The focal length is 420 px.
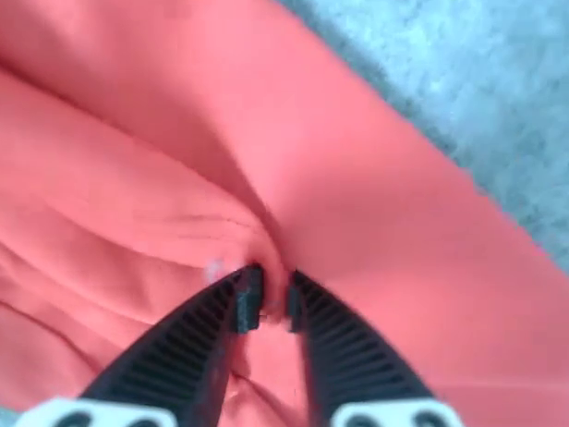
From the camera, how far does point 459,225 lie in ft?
0.409

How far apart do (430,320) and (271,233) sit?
0.061 m

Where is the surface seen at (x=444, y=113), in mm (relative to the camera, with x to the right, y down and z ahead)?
(44, -27, 114)

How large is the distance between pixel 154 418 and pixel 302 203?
7.2 centimetres

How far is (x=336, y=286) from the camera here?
5.48 inches

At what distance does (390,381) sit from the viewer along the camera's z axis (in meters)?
0.085

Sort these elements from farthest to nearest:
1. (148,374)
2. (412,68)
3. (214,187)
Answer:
(214,187) → (412,68) → (148,374)

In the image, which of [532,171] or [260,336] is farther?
[260,336]

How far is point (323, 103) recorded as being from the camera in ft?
0.367

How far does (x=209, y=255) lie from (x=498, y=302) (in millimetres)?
95

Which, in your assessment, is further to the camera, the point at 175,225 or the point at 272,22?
the point at 175,225

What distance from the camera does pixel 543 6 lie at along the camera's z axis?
0.099m

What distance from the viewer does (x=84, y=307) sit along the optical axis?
14.5 centimetres

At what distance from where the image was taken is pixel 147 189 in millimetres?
126

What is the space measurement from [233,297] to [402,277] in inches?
2.21

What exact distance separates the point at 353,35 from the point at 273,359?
106 mm

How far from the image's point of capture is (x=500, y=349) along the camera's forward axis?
139 millimetres

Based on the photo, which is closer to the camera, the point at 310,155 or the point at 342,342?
the point at 342,342

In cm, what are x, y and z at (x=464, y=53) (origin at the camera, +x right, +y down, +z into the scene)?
(4.6, -4.1, 10.6)

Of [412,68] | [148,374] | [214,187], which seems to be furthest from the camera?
[214,187]

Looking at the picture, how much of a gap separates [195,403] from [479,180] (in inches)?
3.82

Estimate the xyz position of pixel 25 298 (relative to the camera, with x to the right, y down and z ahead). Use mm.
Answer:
(-90, 29, 146)

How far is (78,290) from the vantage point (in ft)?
0.454
